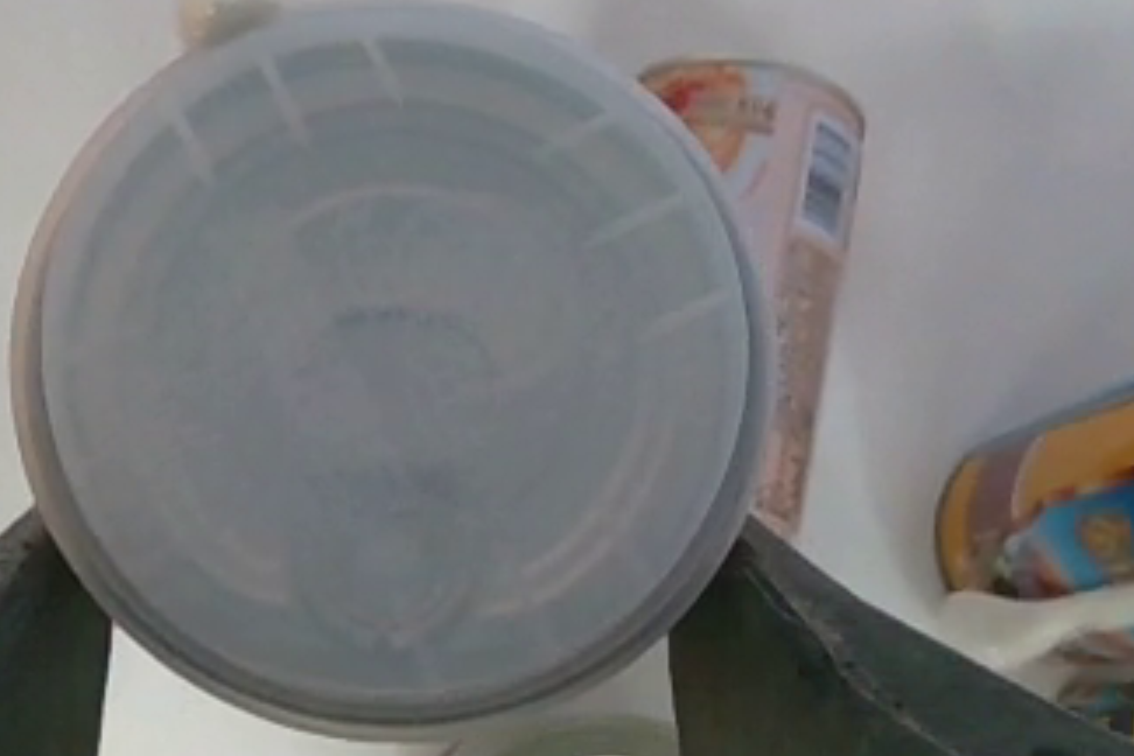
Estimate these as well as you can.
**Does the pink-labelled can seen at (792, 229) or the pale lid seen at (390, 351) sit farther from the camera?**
the pink-labelled can

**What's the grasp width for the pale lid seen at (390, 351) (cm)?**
6.4 cm

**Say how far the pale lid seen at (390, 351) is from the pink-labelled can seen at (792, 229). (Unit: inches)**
9.2 in

